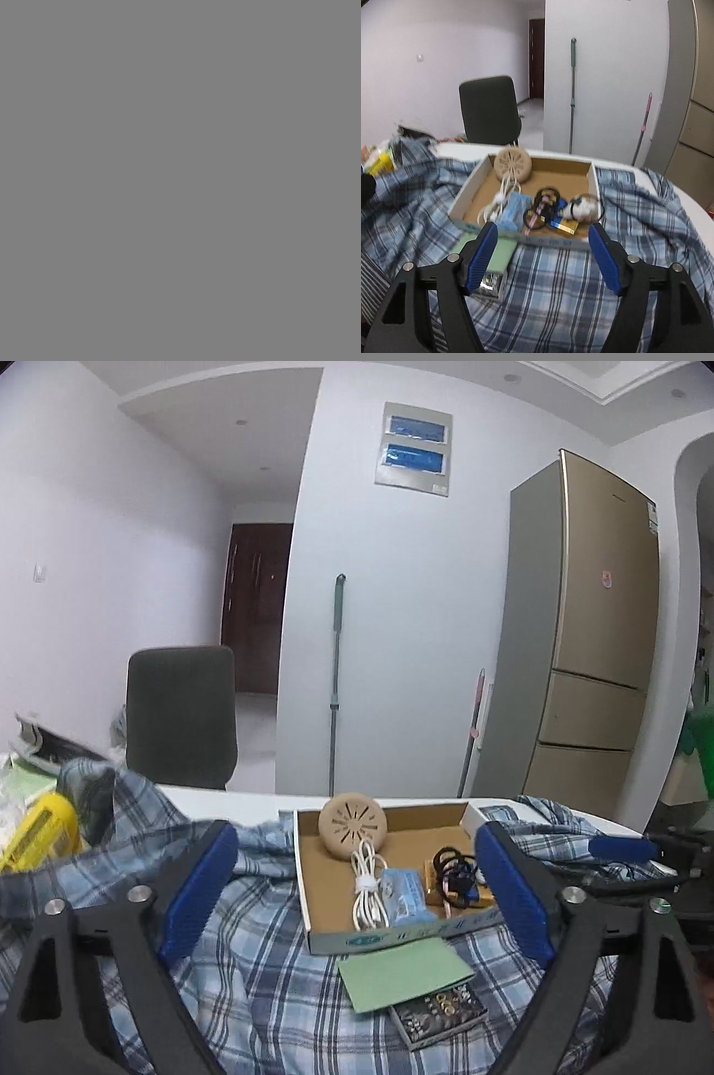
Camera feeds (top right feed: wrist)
How much distance separates the camera from point (515, 86)? Measure in m. Answer: 3.21 m
From this vantage point, how far off is the gold-coloured bar at (567, 229)? Measure in m. Answer: 0.25 m
I'd like the distance from the camera to point (596, 155). Measure in m. Answer: 1.43 m
From the camera's point of view, is point (444, 127) more than 3 m away? Return a boolean. Answer: False
